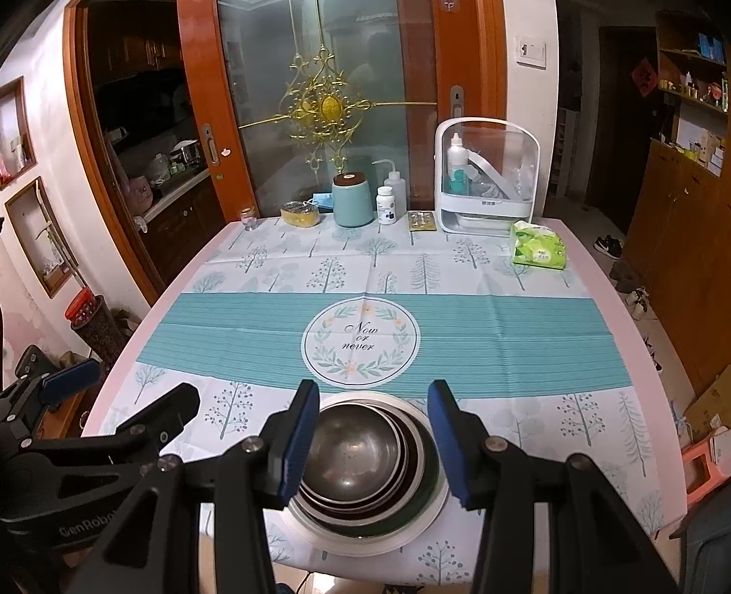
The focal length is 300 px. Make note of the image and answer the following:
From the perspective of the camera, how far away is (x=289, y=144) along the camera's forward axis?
2.680ft

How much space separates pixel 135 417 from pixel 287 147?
0.911 m

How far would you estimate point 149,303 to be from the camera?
133.2cm

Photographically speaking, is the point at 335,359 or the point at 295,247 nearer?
the point at 335,359

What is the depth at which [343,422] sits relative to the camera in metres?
0.291

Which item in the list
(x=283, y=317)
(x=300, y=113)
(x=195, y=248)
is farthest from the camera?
(x=195, y=248)

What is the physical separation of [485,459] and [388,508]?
0.734 ft

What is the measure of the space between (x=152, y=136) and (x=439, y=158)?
224.5 centimetres

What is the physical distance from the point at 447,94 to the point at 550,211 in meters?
2.457

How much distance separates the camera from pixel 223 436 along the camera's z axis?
1.239 ft

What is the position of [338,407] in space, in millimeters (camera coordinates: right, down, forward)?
(-29, 118, 301)

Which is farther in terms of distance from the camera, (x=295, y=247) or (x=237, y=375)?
(x=295, y=247)

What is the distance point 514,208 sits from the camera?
63.6cm

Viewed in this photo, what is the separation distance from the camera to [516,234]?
0.609 metres

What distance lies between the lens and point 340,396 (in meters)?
0.401

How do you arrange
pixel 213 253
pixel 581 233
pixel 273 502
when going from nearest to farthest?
pixel 273 502 → pixel 213 253 → pixel 581 233

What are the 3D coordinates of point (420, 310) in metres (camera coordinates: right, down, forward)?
(0.102, 0.025, 0.544)

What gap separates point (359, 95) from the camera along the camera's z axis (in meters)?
0.697

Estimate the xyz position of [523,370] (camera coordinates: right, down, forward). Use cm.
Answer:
(25.1, 11.6, 41.6)

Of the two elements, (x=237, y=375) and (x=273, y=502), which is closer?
(x=273, y=502)

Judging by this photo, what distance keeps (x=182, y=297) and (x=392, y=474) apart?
669 mm

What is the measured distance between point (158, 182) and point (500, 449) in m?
2.015

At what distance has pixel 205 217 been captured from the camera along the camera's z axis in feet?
5.888
